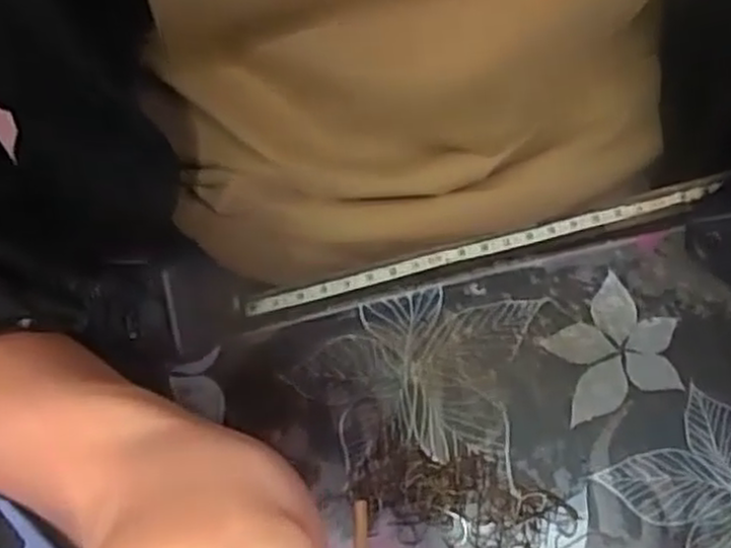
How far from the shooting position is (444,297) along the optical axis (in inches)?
12.51

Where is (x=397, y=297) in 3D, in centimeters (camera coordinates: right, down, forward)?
(1.5, 1.0, 32.1)

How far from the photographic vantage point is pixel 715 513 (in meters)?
0.26

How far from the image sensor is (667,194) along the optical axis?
31.9 cm

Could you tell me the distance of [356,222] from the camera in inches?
18.48

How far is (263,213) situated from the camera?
474 millimetres

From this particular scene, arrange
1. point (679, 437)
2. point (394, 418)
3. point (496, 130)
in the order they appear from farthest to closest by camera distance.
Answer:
point (496, 130) > point (394, 418) > point (679, 437)

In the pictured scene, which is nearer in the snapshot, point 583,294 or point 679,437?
point 679,437

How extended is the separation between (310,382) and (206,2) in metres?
0.16

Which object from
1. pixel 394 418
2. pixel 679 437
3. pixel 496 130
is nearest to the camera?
pixel 679 437

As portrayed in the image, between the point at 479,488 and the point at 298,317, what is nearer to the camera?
the point at 479,488

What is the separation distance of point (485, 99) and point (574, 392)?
174 millimetres

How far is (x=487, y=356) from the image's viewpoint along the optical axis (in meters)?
0.30

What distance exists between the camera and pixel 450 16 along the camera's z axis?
0.34m

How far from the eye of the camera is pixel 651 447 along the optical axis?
0.888 ft

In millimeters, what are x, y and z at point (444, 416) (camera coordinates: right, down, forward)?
(31, 56, 294)

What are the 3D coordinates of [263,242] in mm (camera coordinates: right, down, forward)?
(-57, -17, 477)

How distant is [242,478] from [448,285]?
0.17 meters

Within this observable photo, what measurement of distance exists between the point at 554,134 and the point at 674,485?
22.3 cm

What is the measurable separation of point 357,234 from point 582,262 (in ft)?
0.60

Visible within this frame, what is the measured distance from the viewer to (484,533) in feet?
0.89

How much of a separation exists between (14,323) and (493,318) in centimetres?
16.5

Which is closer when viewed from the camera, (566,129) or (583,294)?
(583,294)
